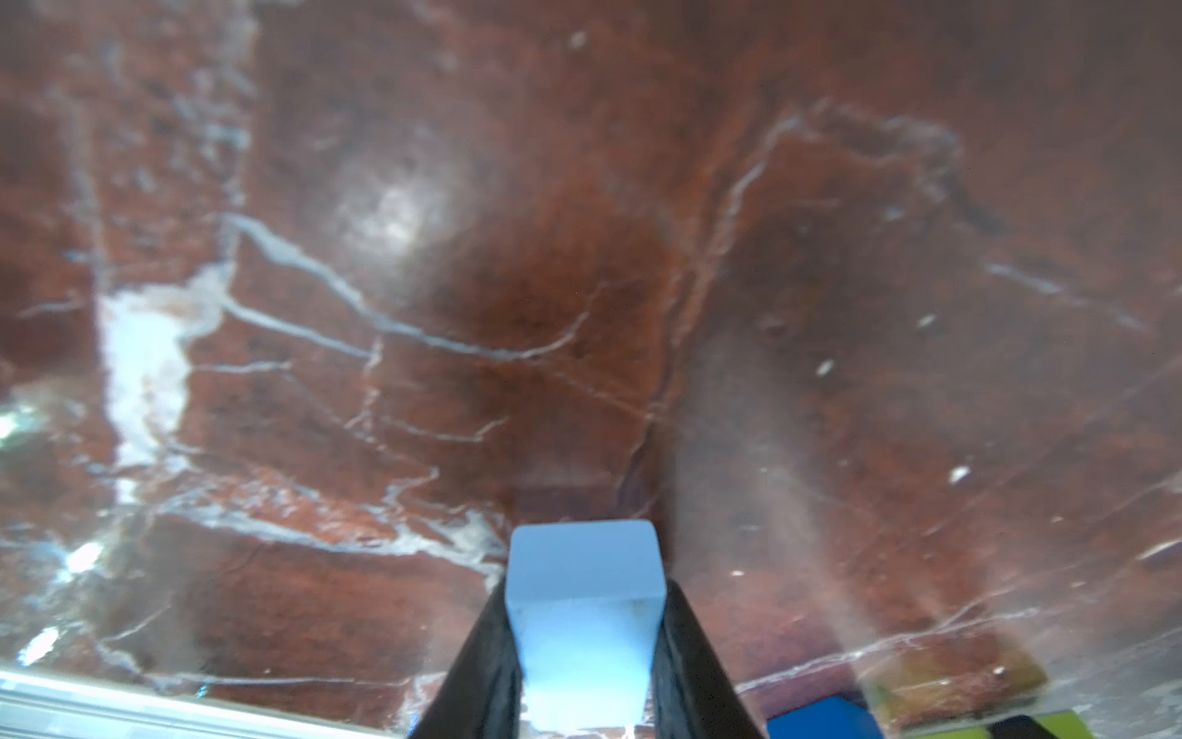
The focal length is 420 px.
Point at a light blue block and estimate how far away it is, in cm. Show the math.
Pixel: (585, 581)
Endpoints: (512, 631), (660, 621)
Span in the image = √((660 − 512)² + (631 − 621)²) = 148 px
True span ≈ 2.8 cm
Depth = focal length × true span ÷ span in the image = 420 × 2.8 ÷ 148 = 7.9 cm
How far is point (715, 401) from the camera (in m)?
0.070
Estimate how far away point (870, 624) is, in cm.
11.9
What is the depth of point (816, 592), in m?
0.107
